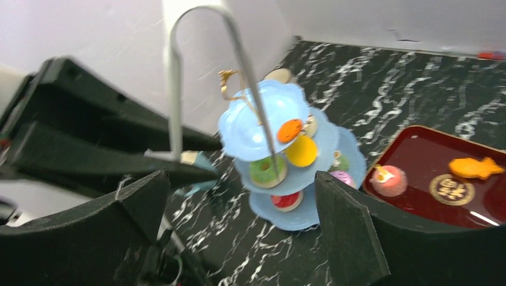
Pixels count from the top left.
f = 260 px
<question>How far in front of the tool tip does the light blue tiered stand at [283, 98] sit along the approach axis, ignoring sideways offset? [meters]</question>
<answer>~0.252 m</answer>
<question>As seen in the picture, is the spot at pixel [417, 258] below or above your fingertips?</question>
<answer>below</answer>
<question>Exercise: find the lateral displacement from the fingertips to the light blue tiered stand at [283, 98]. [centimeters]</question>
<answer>6.1 cm right</answer>
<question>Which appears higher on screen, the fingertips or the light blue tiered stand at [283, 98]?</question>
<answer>the light blue tiered stand at [283, 98]</answer>
